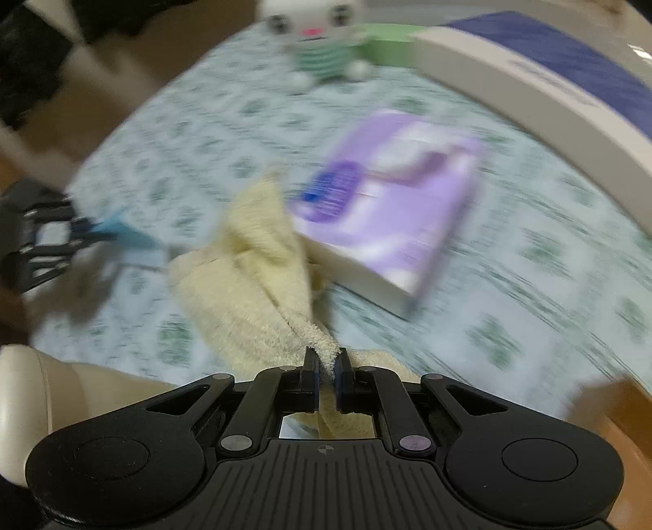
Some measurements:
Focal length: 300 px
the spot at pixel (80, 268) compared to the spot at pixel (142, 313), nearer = spot at pixel (142, 313)
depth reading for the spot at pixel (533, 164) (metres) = 0.218
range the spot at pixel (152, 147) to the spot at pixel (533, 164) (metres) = 0.500
